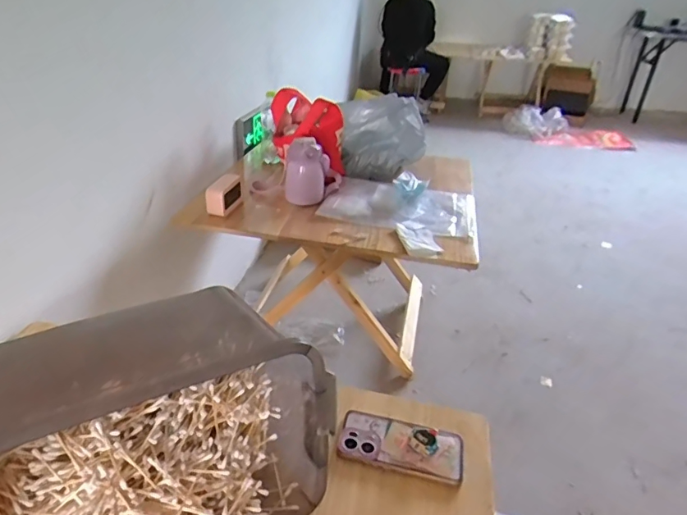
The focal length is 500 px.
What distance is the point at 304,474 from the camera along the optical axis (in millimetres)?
625

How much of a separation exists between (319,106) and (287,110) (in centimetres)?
10.6

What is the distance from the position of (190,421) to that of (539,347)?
5.194 ft

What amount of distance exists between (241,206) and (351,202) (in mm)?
312

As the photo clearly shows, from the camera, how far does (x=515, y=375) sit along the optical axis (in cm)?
173.7

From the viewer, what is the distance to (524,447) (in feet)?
4.75

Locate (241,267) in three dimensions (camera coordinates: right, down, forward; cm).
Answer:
(-42.0, 4.1, 201.7)

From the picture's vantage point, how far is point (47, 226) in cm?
115.4

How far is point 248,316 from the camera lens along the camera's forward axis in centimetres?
54.6

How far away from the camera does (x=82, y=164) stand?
124.4 centimetres

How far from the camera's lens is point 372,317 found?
4.992 ft

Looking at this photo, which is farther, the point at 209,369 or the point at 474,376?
the point at 474,376

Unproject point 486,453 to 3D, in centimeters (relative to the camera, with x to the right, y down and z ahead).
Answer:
(19.2, 26.4, 68.9)

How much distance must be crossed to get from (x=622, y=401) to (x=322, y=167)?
1.21 metres

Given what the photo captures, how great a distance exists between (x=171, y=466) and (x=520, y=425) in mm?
1276

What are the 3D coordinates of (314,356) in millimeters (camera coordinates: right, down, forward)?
(-29, 99, 495)

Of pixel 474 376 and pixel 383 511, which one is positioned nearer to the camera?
pixel 383 511

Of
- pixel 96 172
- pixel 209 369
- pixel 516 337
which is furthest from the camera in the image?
pixel 516 337

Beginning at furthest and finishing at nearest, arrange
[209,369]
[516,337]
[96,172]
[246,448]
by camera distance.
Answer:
[516,337], [96,172], [246,448], [209,369]

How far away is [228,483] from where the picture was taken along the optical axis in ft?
1.76

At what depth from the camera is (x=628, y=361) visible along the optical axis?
1878 mm

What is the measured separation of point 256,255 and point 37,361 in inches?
60.07

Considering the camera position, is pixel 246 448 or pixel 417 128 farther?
pixel 417 128
